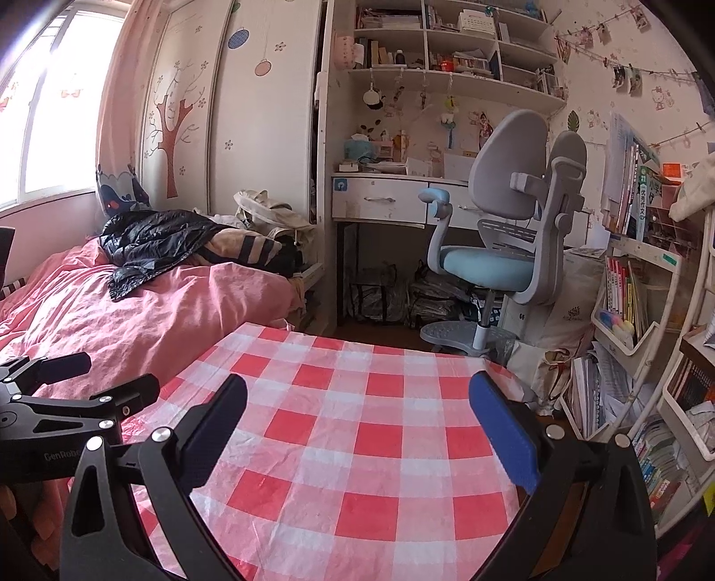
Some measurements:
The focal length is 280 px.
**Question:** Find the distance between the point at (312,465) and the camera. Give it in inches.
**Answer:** Roughly 10.4 inches.

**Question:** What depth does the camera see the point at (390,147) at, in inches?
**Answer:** Roughly 52.9 inches.

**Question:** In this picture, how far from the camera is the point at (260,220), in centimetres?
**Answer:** Roughly 102.6 centimetres.

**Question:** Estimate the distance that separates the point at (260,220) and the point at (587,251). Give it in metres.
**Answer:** Roughly 1.317 metres.

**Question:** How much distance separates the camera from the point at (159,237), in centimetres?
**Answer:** Roughly 74.5 centimetres.

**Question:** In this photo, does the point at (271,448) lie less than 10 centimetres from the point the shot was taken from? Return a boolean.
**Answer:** False

